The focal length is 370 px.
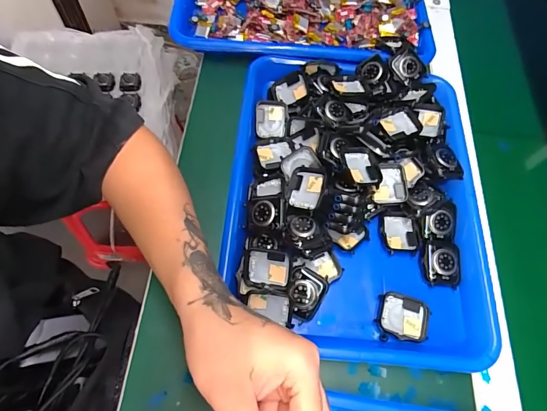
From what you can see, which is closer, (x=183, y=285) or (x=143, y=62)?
(x=183, y=285)

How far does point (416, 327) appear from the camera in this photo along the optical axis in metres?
0.34

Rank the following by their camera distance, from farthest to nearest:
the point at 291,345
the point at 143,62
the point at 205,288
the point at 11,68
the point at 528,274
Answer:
1. the point at 528,274
2. the point at 143,62
3. the point at 11,68
4. the point at 205,288
5. the point at 291,345

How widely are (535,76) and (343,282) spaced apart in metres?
0.66

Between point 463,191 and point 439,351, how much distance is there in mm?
160

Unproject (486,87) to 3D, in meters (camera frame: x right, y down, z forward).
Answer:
(0.437, -0.241, 0.757)

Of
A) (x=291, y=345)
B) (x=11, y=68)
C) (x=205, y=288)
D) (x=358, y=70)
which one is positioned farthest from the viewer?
(x=358, y=70)

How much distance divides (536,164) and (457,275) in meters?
0.62

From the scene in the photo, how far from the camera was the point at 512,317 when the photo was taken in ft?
2.92

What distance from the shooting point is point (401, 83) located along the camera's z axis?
0.44 m

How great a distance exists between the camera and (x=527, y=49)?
67.4 centimetres

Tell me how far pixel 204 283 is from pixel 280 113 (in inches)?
9.19

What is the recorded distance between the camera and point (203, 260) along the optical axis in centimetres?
27.3

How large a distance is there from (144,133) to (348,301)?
0.25 meters

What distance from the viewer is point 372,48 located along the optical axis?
46.0cm

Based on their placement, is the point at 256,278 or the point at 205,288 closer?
the point at 205,288

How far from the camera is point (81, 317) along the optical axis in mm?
416

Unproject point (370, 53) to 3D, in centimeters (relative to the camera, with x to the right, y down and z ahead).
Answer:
(11.9, -18.6, 45.1)

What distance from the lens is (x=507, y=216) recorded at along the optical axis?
0.86 metres

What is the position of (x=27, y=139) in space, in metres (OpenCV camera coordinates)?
(-0.190, -0.050, 0.283)

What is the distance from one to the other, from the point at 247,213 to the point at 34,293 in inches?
8.92

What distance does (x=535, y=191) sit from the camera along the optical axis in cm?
81.0

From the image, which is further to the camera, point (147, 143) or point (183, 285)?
point (147, 143)
